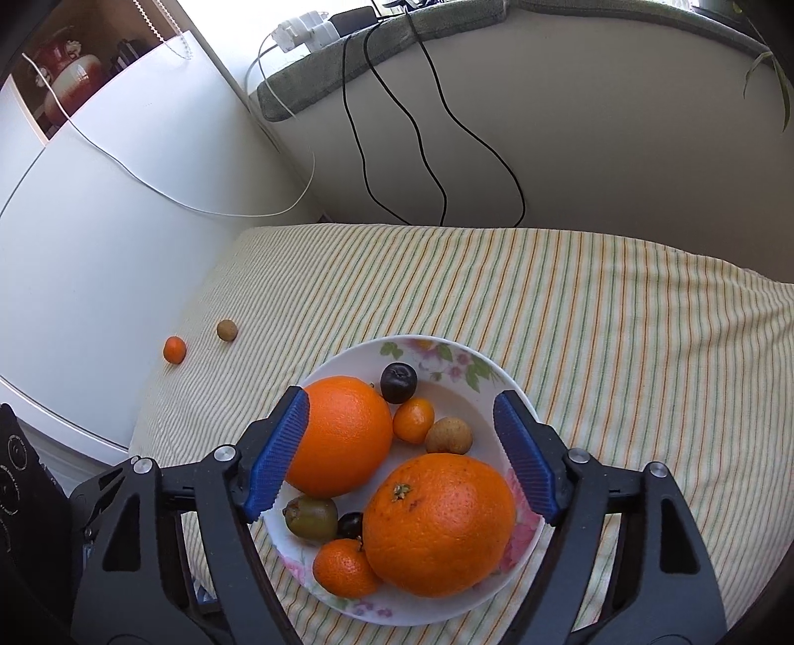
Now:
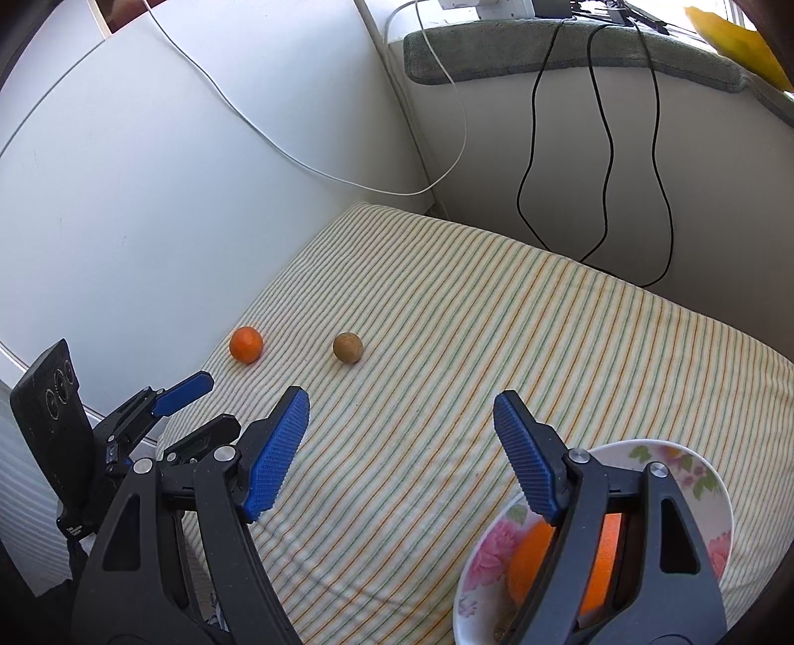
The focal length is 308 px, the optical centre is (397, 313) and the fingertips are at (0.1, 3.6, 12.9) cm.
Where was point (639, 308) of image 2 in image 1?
[427, 241]
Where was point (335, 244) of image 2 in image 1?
[228, 264]
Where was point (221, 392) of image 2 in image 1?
[162, 389]
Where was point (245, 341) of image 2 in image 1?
[172, 346]
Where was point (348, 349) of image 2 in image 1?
[223, 330]
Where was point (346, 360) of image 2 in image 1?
[226, 340]
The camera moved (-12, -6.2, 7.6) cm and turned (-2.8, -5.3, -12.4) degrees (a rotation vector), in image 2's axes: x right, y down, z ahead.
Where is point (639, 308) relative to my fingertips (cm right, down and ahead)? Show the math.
Same point in image 1: (427, 241)
Lens distortion: too large to triangulate
Estimated depth ≈ 18.1 cm
Right of the camera ≈ 18.5 cm
Down from the camera ≈ -0.4 cm
From the fingertips = (right, down, depth) - fingertips = (18.5, -0.4, 18.1) - (0.1, 3.6, 12.9) = (18.4, -4.0, 5.2) cm
Between the fingers? no
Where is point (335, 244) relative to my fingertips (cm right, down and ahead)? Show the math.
Same point in image 1: (228, 264)
Lens distortion: too large to triangulate
Estimated depth ≈ 34.9 cm
Right of the camera ≈ -7.3 cm
Down from the camera ≈ -8.1 cm
From the fingertips = (right, down, depth) - fingertips = (-7.3, -8.1, 34.9) - (0.1, 3.6, 12.9) = (-7.4, -11.7, 22.0) cm
Between the fingers? no
